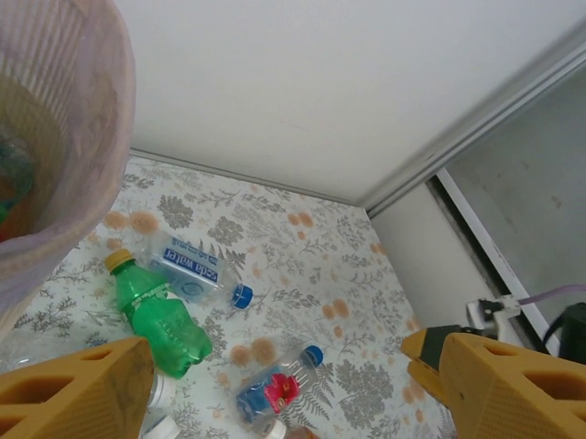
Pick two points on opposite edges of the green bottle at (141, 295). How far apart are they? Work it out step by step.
Physical span ~ 15.4 cm
Edges: (111, 255), (192, 364)
Apparent span = sqrt((192 - 111)**2 + (364 - 255)**2) = 136 px
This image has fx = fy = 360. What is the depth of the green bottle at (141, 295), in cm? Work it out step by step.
Distance = focal length * physical span / apparent span = 360 * 15.4 / 136 = 40.8 cm
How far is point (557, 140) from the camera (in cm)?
77.1
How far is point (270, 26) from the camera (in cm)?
52.2
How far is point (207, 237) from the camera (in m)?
0.57
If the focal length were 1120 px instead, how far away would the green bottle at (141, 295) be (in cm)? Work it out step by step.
Distance = focal length * physical span / apparent span = 1120 * 15.4 / 136 = 126.8 cm
